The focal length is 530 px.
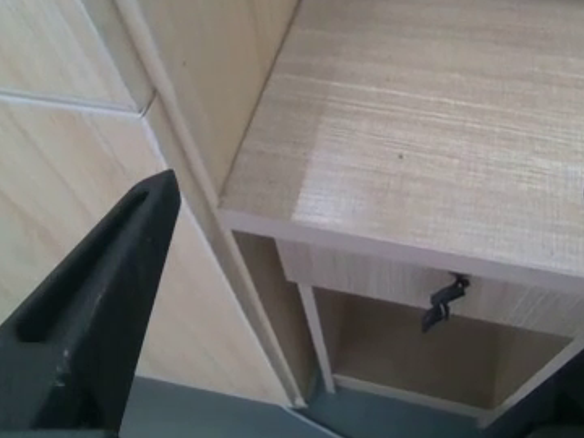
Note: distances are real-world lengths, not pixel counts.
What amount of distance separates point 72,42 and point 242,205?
154 mm

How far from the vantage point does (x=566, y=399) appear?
87.6cm

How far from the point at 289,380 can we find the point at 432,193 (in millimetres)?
474

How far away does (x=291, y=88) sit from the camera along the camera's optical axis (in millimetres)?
400

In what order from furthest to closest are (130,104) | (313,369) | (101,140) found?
1. (313,369)
2. (101,140)
3. (130,104)

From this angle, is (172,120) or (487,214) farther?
(487,214)

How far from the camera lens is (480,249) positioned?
322mm

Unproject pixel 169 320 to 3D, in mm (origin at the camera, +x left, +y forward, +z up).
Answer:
(127, 563, -106)

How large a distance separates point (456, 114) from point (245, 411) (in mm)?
712

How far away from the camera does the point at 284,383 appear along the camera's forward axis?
73.4 cm

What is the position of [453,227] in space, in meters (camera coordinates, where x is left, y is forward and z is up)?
(-0.102, 0.330, -0.006)

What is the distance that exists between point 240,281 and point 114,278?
0.360 meters

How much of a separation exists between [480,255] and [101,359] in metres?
0.272

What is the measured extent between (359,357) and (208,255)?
1.679 ft

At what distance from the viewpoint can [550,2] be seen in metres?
0.427

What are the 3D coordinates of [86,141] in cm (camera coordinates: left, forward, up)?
(11.2, 29.5, 4.2)

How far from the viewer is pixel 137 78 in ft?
0.826

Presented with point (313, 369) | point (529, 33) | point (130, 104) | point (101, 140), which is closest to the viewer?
point (130, 104)

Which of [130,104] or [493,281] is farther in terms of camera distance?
[493,281]

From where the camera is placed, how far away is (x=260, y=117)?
1.274 ft

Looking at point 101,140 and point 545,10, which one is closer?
point 101,140

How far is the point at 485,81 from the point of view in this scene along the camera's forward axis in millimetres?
388

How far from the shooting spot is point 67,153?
31.0 centimetres
